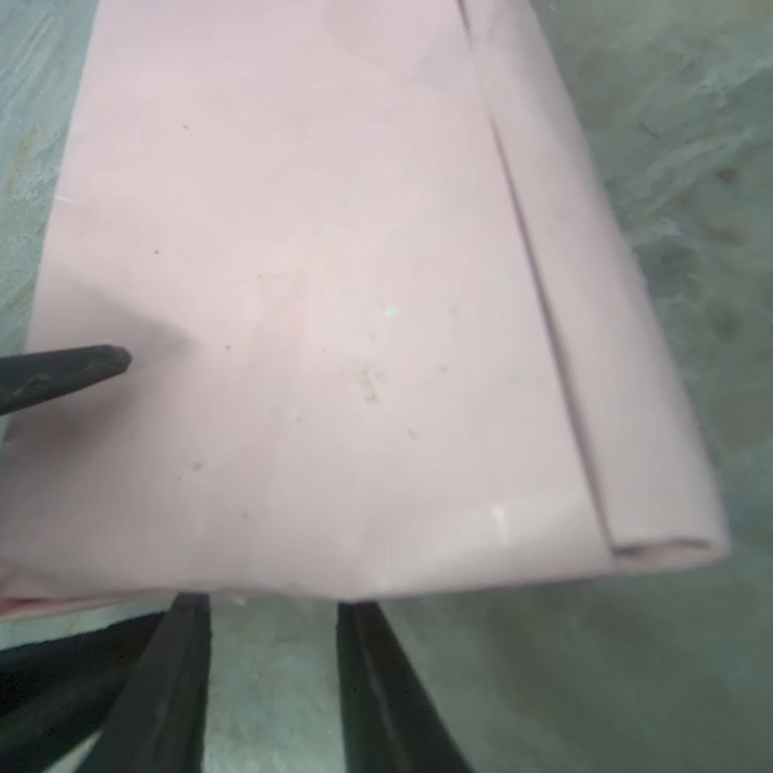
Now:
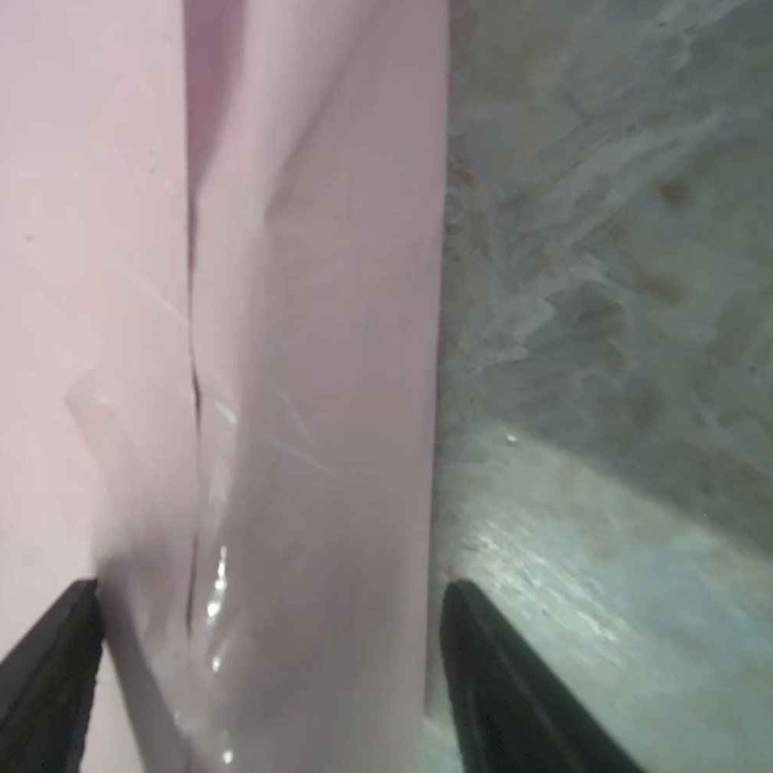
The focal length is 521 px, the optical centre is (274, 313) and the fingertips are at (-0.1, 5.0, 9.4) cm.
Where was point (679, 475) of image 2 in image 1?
[766, 378]
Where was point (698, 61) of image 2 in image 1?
[732, 103]
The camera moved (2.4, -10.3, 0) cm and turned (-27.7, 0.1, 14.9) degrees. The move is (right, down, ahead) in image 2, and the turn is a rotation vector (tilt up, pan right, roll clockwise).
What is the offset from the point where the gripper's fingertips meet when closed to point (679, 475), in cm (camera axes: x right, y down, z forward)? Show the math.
Same point in image 1: (766, 378)
Lens distortion: small
Without the rotation = (766, 378) rotated by (27.7, -0.1, -14.9) degrees = (791, -32)
Disparity in y = -32 - 475 = -507 px
Pixels from centre = -32 - 313 = -345 px
Depth = (focal length × move down - pixels from centre × move ahead) / disparity = (521 × (-10.3) - (-345) × 0) / (-507) = (-5366.3 - 0) / (-507) = -5366.3 / (-507) = 10.6 cm
Right of the camera ≈ 8.3 cm
Down from the camera ≈ 3.1 cm
Offset = (right, down, depth) - fingertips = (8.3, 3.1, 10.6) - (-0.1, 5.0, 9.4) = (8.4, -1.9, 1.2) cm
Between the fingers? no
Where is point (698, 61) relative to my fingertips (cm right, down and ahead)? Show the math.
Same point in image 1: (732, 103)
Lens distortion: small
Without the rotation = (732, 103) rotated by (27.7, -0.1, -14.9) degrees = (827, -507)
Disparity in y = -507 - 61 = -568 px
Pixels from centre = -507 - 313 = -820 px
Depth = (focal length × move down - pixels from centre × move ahead) / disparity = (521 × (-10.3) - (-820) × 0) / (-568) = (-5366.3 - 0) / (-568) = -5366.3 / (-568) = 9.4 cm
Right of the camera ≈ 7.8 cm
Down from the camera ≈ -4.3 cm
Offset = (right, down, depth) - fingertips = (7.8, -4.3, 9.4) - (-0.1, 5.0, 9.4) = (7.9, -9.3, 0.0) cm
Between the fingers? no
